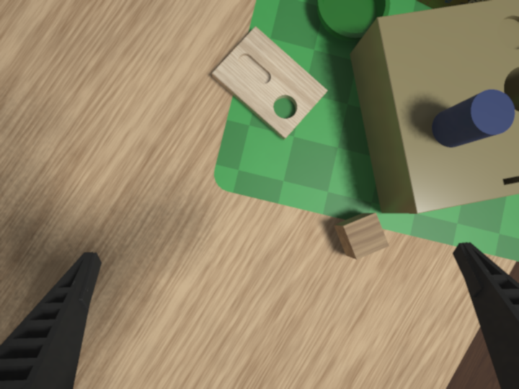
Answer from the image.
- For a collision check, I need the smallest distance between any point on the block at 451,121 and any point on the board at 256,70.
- 31 millimetres
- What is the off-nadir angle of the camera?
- 5°
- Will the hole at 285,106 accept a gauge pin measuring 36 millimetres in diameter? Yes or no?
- no
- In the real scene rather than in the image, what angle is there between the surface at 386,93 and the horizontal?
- 90°
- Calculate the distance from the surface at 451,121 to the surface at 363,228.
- 108 millimetres
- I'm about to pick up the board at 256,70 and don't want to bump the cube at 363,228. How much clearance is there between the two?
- 90 millimetres
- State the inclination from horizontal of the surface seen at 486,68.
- 0°
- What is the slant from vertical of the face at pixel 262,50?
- 90°
